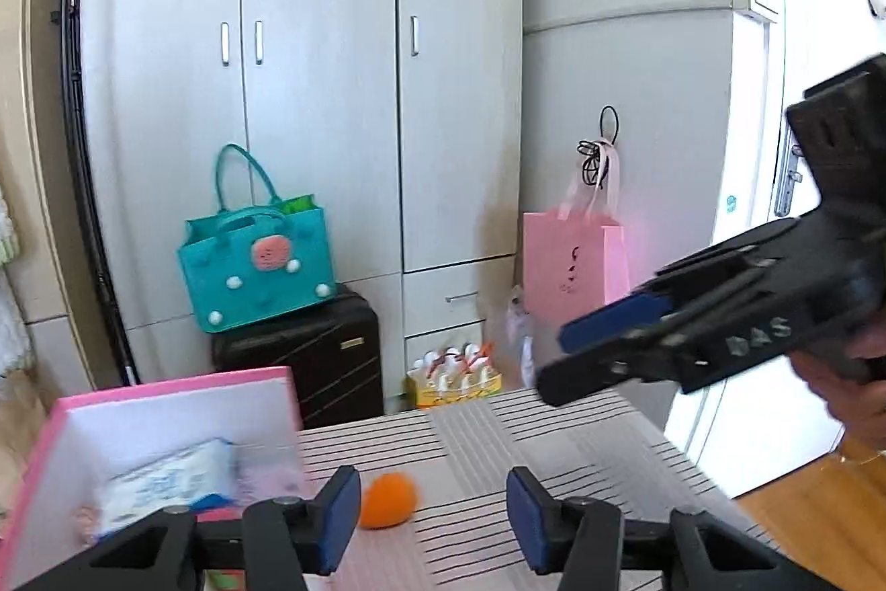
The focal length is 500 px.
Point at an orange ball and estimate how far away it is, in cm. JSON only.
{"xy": [390, 499], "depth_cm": 38.5}
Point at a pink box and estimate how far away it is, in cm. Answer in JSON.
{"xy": [95, 436], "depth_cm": 35.7}
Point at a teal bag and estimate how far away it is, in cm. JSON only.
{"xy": [259, 263], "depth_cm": 90.5}
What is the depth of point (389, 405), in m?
1.45
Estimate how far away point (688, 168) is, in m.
0.77
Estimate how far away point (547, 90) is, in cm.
112.4
